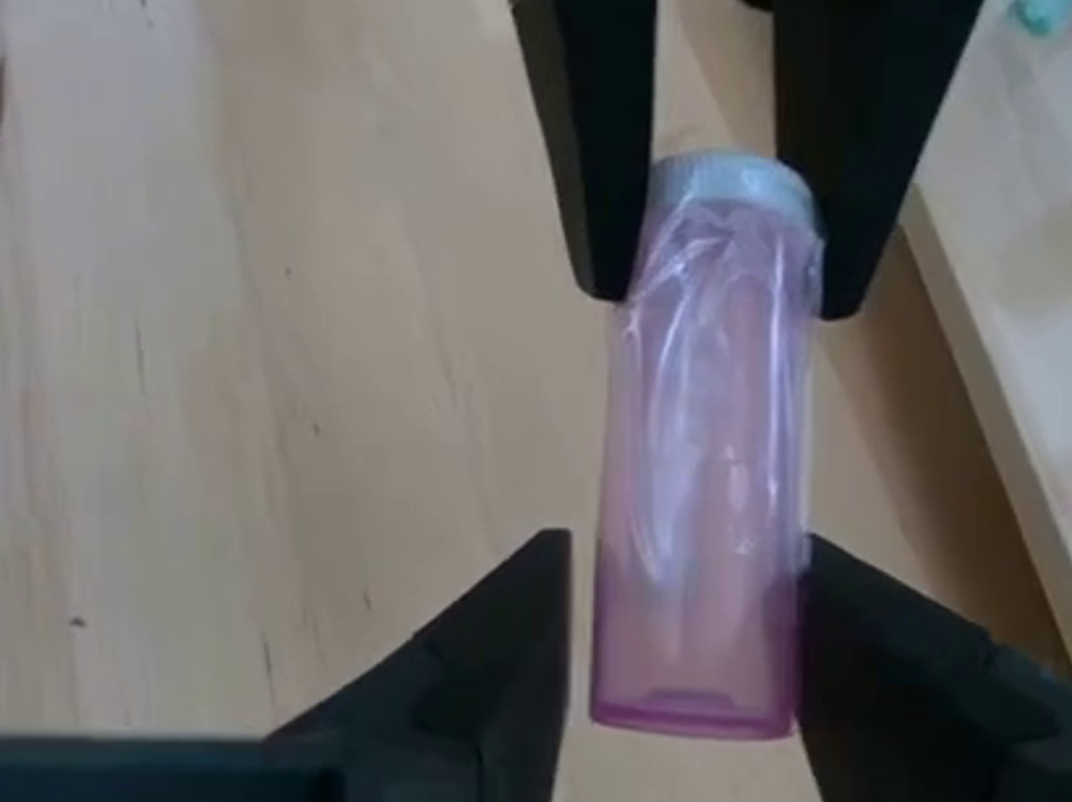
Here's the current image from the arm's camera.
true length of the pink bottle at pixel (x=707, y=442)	6.3 centimetres
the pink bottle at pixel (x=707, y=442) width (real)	2.1 centimetres
